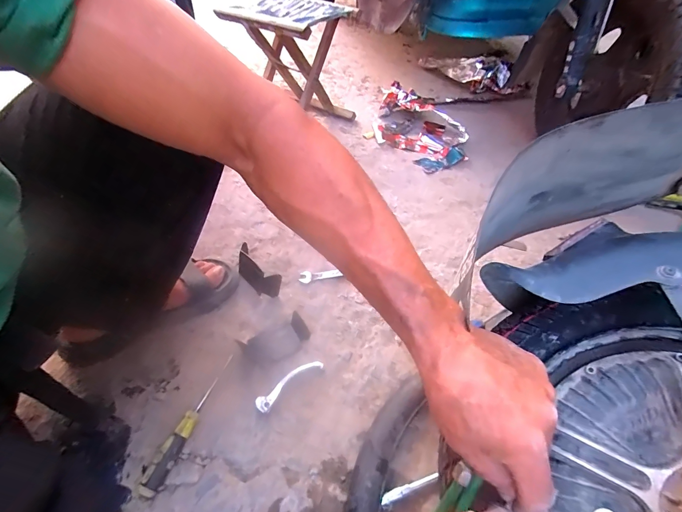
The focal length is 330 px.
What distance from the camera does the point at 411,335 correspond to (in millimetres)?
250

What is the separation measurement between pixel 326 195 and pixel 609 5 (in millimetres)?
874

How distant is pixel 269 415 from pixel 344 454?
12.2cm

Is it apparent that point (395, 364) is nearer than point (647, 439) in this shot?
No

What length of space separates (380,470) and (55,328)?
20.35 inches

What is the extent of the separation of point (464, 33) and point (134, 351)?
117.7cm

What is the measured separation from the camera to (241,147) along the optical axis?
0.269 meters

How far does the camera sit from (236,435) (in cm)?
47.6

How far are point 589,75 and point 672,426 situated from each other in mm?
842

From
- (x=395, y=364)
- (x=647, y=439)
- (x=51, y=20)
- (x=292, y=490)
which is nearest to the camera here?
(x=51, y=20)

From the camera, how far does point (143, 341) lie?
0.560 m

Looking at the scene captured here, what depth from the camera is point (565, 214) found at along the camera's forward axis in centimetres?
39.5

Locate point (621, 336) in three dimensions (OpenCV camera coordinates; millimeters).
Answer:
(244, 70, 291)

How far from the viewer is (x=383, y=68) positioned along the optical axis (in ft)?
5.112

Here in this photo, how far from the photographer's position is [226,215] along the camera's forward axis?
784 mm

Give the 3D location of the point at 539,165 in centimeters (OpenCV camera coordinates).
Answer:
(17.2, -7.8, 29.0)

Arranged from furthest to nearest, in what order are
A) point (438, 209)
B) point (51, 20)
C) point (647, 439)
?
point (438, 209) → point (647, 439) → point (51, 20)

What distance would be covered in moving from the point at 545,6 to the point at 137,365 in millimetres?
1218

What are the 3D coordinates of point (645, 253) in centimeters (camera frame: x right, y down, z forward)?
(25.3, -0.2, 27.8)

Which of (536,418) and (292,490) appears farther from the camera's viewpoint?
(292,490)

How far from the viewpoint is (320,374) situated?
0.540m

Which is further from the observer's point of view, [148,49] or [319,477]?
[319,477]

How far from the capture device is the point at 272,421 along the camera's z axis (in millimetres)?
489
